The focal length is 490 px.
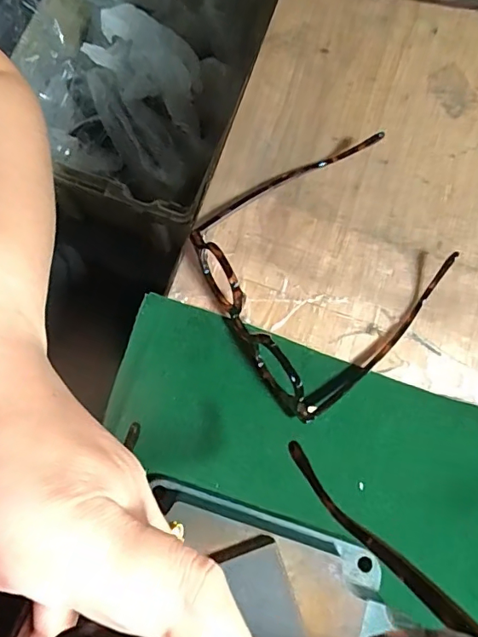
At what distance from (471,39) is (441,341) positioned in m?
0.234

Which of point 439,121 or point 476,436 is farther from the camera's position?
point 439,121

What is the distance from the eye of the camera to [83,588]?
10.6 cm

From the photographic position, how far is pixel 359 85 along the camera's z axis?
35.6 centimetres

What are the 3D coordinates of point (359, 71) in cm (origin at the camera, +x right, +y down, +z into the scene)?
(8.9, -18.4, 35.6)

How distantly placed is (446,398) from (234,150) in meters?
0.222

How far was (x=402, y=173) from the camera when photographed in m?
0.348

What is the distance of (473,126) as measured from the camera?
1.155 ft

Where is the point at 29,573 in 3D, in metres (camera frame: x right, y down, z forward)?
(-0.044, 0.053, 0.105)

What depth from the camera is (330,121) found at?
13.81 inches

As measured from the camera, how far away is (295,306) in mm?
327

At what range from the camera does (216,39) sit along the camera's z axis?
1022 mm

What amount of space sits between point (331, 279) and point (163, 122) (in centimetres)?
69.2

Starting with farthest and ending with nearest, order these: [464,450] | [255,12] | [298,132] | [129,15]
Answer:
[255,12], [129,15], [298,132], [464,450]

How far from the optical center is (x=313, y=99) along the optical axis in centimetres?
35.5

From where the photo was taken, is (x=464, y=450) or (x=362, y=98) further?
(x=362, y=98)

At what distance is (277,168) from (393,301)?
123 mm

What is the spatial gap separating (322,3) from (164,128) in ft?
1.913

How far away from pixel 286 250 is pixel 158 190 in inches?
24.43

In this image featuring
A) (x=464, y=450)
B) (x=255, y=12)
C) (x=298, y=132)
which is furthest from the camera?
(x=255, y=12)

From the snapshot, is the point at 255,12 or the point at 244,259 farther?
the point at 255,12

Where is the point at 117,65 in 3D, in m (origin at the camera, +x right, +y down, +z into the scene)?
(-0.221, -0.458, 0.861)

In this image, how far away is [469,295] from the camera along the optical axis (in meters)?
0.333
